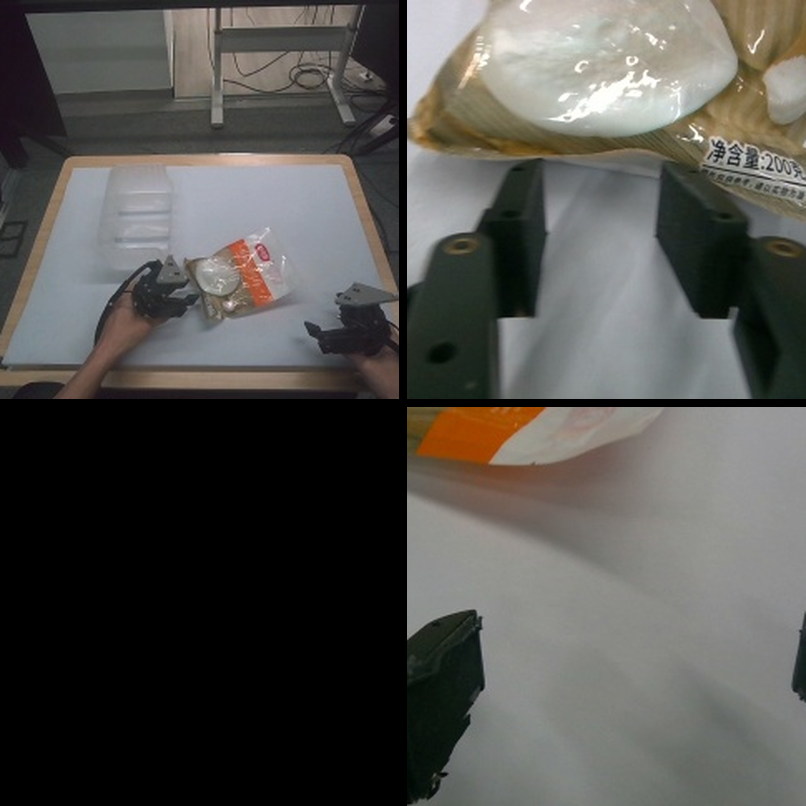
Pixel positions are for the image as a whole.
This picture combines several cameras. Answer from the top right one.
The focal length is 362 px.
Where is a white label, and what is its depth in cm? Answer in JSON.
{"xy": [758, 168], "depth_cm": 10.5}
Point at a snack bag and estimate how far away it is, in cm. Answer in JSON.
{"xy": [625, 92], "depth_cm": 10.9}
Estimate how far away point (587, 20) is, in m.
0.115
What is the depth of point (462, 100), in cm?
11.3
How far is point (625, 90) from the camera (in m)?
0.109
